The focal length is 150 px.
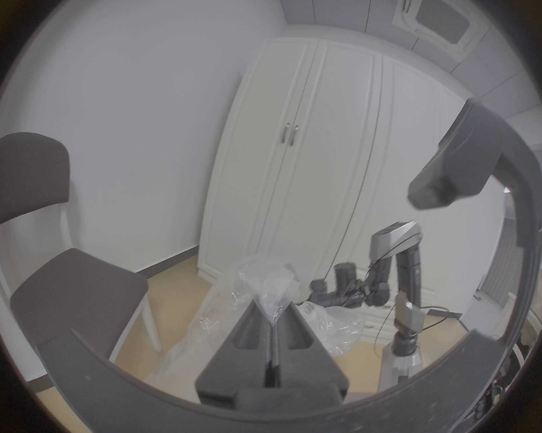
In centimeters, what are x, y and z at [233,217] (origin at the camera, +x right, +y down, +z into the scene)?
(-21.0, 0.5, 80.8)

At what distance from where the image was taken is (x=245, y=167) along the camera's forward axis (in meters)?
0.748

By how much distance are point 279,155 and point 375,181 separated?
1.571 ft

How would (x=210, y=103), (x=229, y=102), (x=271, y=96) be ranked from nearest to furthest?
(x=271, y=96) → (x=210, y=103) → (x=229, y=102)

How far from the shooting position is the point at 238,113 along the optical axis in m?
0.719

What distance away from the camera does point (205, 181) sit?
1061 mm

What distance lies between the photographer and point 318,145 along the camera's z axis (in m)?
0.638

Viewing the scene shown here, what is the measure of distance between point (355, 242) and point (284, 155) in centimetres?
55.1

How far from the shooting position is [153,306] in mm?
596

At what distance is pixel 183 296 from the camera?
29.97 inches

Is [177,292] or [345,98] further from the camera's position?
[177,292]

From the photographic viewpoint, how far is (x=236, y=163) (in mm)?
760

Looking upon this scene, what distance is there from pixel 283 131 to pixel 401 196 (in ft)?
2.185

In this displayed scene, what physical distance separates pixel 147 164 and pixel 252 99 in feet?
2.183

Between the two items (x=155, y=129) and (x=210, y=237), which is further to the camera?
(x=210, y=237)

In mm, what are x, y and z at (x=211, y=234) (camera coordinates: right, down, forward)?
(-373, 114, 871)

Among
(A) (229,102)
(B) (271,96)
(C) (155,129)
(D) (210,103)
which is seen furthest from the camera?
(A) (229,102)

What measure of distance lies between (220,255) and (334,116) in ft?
3.306

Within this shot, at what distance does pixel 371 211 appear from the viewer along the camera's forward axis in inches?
24.07

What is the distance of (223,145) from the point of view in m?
0.764

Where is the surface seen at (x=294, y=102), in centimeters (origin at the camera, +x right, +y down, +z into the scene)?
(12.5, -59.3, 63.3)

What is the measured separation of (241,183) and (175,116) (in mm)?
535

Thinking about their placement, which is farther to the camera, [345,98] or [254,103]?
[254,103]
